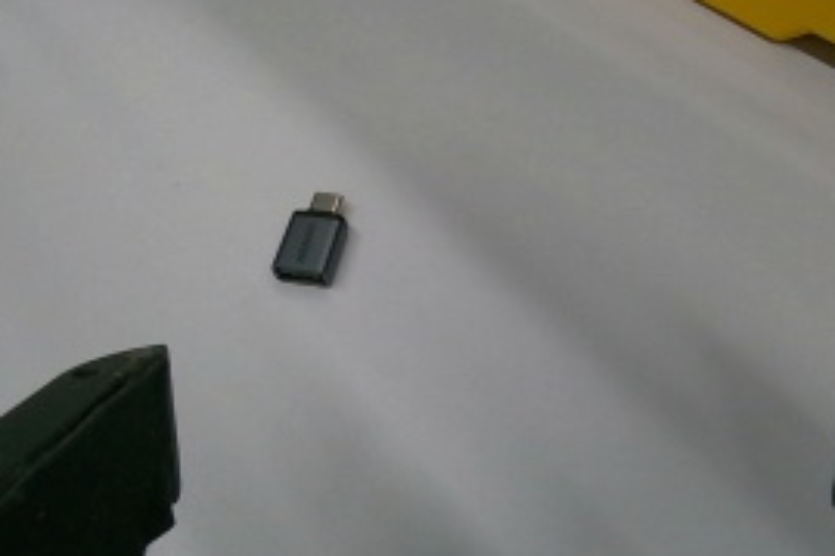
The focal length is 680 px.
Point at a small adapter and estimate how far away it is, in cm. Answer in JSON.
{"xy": [311, 246], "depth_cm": 16.9}
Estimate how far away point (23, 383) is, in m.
0.162
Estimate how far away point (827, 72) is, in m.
0.198
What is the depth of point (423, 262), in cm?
17.3
